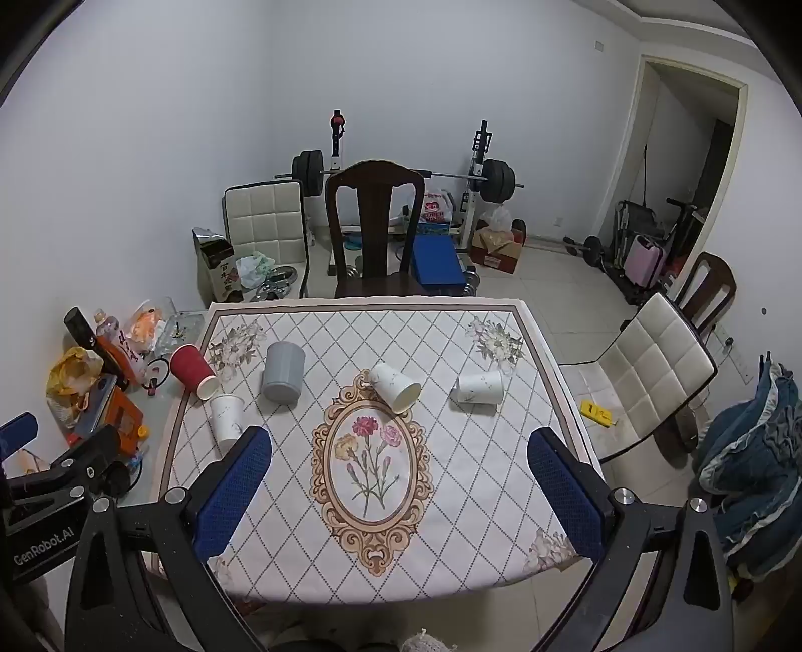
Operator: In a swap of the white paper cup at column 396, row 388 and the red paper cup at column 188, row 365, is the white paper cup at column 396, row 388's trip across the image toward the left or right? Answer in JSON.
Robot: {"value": "left"}
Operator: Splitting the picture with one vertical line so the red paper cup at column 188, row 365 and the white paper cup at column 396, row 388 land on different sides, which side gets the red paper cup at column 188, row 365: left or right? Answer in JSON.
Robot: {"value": "left"}
